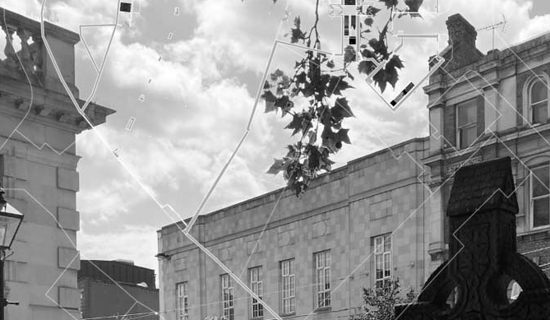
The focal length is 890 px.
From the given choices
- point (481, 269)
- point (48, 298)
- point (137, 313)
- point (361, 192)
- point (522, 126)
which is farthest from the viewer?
point (137, 313)

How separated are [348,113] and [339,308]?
1158 inches

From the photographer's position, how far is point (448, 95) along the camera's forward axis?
27771 millimetres

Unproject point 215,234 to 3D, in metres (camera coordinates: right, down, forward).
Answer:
(-2.66, 3.37, 40.08)

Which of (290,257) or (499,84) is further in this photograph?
(290,257)

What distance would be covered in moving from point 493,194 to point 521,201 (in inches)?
861

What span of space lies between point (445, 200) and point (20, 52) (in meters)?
18.6

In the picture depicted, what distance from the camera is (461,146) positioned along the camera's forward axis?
27.1m

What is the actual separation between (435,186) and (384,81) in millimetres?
23580

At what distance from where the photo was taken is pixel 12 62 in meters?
11.6

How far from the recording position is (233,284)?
131ft

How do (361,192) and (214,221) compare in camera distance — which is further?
(214,221)

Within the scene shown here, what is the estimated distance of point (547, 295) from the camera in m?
3.57

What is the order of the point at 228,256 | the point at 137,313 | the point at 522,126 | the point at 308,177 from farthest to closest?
the point at 137,313 → the point at 228,256 → the point at 522,126 → the point at 308,177

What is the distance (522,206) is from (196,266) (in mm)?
20253

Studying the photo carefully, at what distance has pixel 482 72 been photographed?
2683 cm

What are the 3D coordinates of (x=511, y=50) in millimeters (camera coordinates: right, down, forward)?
(6684, -3087, 24984)

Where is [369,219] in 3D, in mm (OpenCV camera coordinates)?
(3465, 2169, 32505)

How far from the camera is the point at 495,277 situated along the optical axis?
3793 millimetres

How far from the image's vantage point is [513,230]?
12.8 feet

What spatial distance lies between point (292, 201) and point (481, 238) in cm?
3216

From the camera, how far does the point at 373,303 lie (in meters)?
24.3

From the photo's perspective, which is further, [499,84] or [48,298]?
[499,84]
